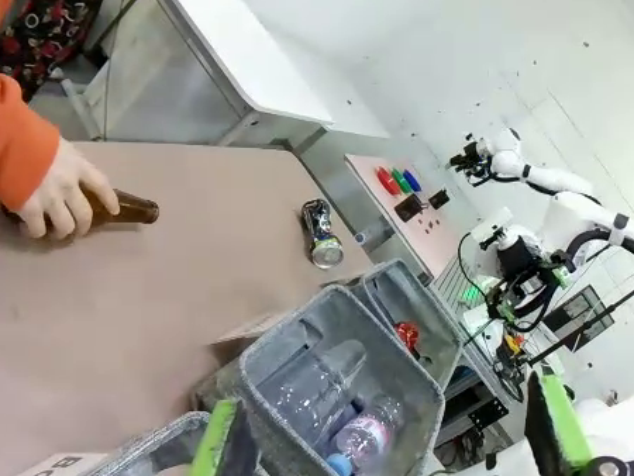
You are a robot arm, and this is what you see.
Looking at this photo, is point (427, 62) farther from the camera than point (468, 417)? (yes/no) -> Yes
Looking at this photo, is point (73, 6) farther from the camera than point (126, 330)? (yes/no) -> Yes
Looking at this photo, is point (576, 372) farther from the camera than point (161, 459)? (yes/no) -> Yes
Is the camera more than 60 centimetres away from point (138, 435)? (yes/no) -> No
